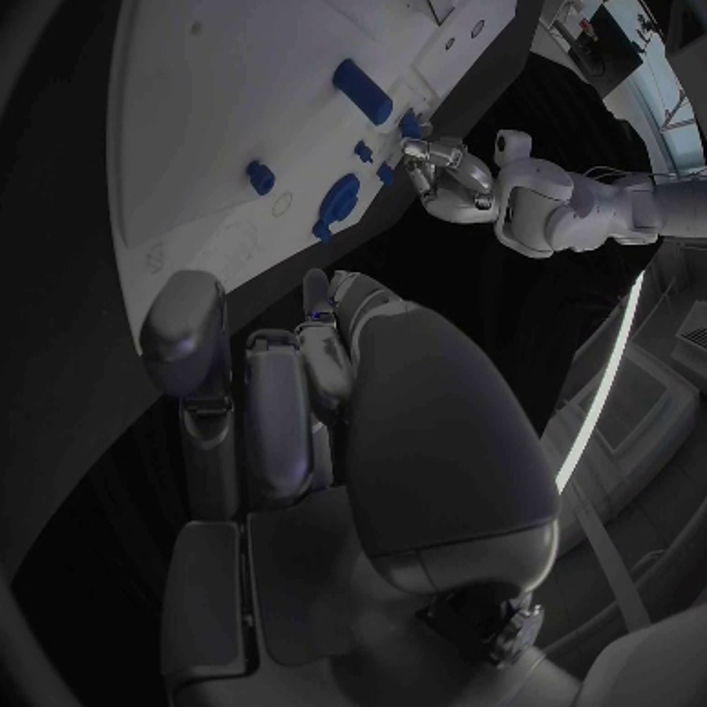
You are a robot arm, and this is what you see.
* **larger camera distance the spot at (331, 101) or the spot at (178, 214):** spot at (331, 101)
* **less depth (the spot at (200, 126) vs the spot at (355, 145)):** spot at (200, 126)
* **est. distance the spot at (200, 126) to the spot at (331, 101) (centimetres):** 9.1
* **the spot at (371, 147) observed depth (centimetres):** 25.5
